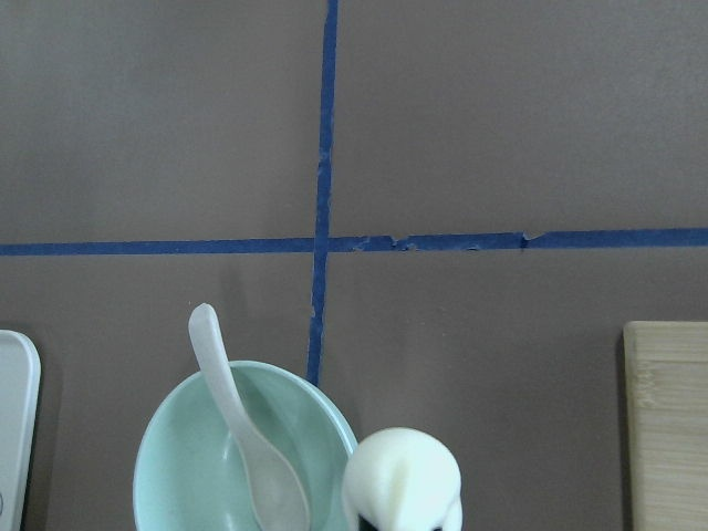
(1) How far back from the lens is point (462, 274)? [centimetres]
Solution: around 30.7 cm
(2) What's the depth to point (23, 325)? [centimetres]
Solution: around 41.3 cm
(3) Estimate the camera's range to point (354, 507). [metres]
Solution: around 0.147 m
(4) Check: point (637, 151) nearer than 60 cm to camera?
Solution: yes
